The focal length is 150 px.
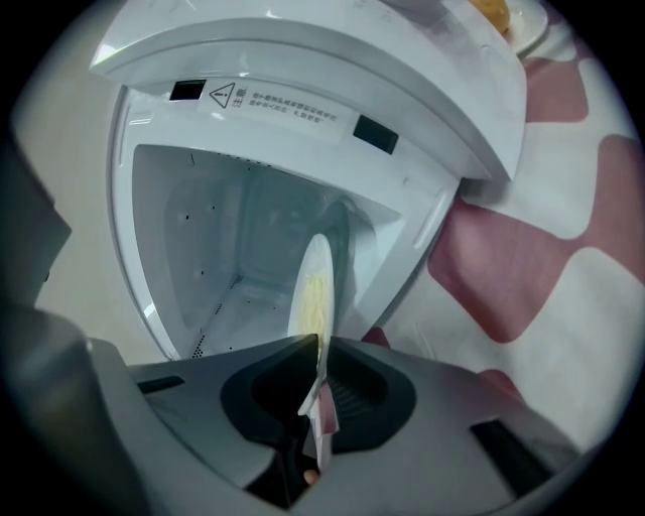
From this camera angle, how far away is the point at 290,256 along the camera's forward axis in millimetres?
386

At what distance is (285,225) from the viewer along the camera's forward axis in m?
0.35

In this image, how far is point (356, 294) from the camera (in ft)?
0.40

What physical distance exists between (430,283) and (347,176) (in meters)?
0.10

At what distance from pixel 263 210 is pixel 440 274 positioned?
1.125 ft

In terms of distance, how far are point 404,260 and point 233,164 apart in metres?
0.30

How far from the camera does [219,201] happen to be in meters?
0.23

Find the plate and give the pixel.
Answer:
[314, 287]

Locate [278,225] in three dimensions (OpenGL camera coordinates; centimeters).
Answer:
(-9.9, 7.7, -34.7)

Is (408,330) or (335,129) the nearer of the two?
(335,129)

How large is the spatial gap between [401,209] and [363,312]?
0.09 metres

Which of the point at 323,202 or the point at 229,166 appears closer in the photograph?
the point at 229,166

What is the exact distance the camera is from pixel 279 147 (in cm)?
6.1

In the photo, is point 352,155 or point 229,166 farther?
point 229,166

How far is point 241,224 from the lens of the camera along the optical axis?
0.33 m

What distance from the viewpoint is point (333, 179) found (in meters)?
0.07

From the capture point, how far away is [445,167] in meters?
0.07

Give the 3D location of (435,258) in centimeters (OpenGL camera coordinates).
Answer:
(8.9, -0.1, -10.1)
